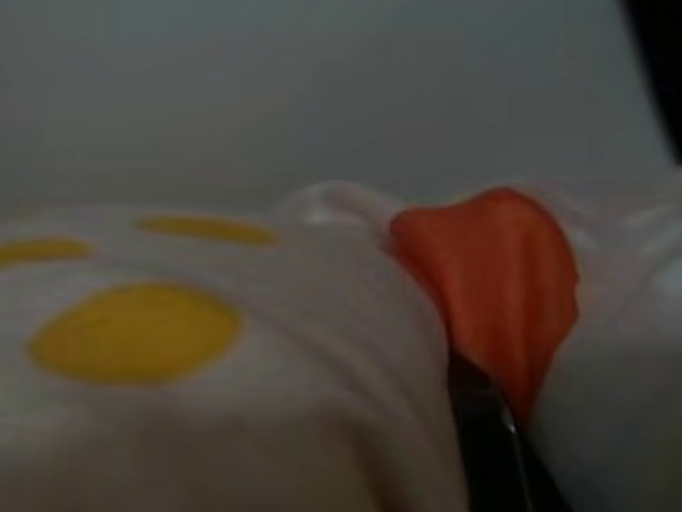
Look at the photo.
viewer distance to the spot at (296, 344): 6.7 centimeters.
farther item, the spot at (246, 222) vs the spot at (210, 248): The spot at (246, 222).
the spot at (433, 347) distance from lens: 9.8 centimeters.
